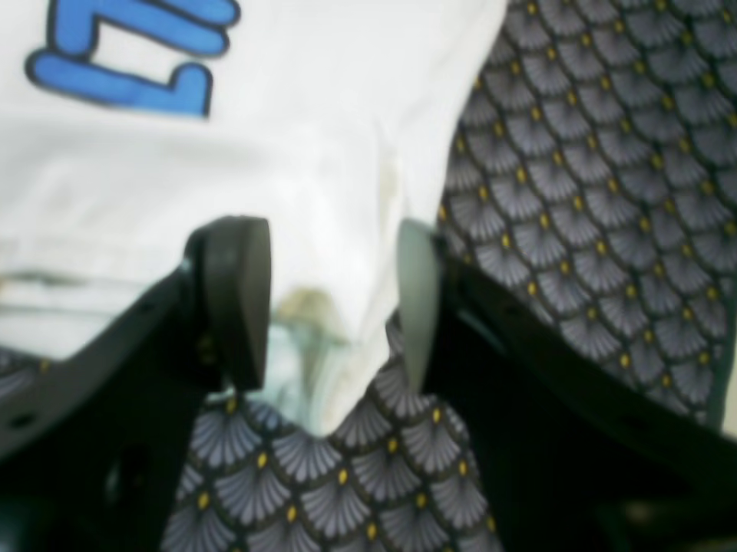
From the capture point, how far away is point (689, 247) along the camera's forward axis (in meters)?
0.263

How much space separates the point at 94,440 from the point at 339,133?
0.550 ft

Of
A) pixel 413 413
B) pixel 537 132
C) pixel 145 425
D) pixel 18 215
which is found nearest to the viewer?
pixel 145 425

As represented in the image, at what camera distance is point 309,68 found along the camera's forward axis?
198 mm

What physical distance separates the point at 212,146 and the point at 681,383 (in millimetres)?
280

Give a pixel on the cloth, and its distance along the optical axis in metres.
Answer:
(332, 336), 0.184 metres

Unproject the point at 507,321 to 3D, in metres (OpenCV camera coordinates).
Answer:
(0.025, 0.008, 0.080)

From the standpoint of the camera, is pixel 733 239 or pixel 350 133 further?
pixel 733 239

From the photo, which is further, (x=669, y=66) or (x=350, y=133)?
(x=669, y=66)

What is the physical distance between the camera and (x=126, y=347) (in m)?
0.068

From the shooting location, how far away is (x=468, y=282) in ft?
0.295

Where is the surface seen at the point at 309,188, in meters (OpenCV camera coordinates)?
(-0.027, -0.040, 0.189)

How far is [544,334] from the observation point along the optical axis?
0.077 m

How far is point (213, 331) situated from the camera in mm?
84

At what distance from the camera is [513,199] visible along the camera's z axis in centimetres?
22.9

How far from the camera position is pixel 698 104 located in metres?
0.275

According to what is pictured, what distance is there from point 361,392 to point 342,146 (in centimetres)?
11.3

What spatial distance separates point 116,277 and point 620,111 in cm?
28.4
